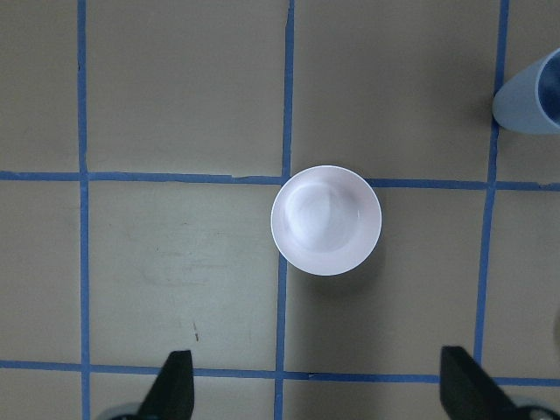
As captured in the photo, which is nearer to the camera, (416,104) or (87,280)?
(416,104)

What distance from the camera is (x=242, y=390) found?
50.8 centimetres

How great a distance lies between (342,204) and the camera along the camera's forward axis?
18.61 inches

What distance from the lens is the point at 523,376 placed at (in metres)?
0.50

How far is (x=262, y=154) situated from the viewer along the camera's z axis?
1.559 ft

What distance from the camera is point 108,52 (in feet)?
1.52

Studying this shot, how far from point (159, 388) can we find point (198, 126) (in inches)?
15.45

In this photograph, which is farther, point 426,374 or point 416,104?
point 426,374

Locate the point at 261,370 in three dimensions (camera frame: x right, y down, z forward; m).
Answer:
(-0.032, 0.200, 0.505)

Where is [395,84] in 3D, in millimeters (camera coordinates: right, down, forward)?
(122, -141, 462)

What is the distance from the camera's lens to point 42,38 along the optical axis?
18.19 inches

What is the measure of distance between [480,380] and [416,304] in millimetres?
397

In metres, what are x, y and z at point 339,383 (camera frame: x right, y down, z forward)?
(0.064, 0.216, 0.505)

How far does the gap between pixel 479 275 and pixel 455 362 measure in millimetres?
404

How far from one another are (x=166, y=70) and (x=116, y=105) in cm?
7.1

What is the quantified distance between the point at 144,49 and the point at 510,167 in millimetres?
439

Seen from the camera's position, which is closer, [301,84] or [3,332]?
[301,84]

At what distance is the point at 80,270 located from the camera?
496 millimetres

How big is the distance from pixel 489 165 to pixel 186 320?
0.40 metres

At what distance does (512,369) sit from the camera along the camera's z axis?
0.50 meters

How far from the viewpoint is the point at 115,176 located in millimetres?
481
